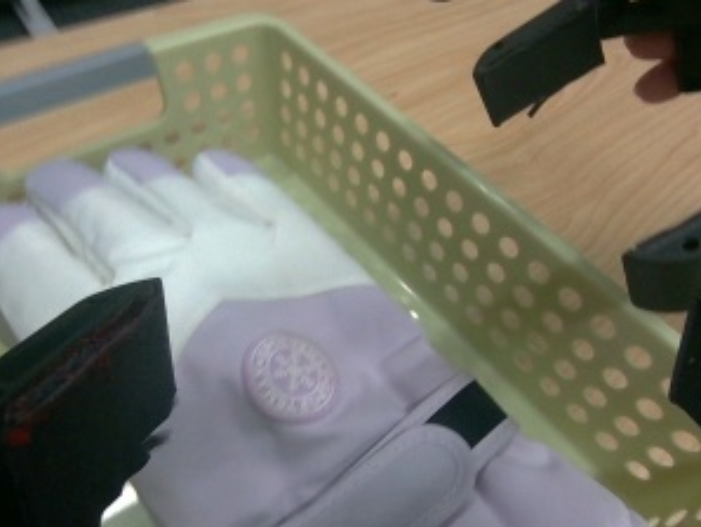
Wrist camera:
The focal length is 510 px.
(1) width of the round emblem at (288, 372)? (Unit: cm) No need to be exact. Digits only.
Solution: 3
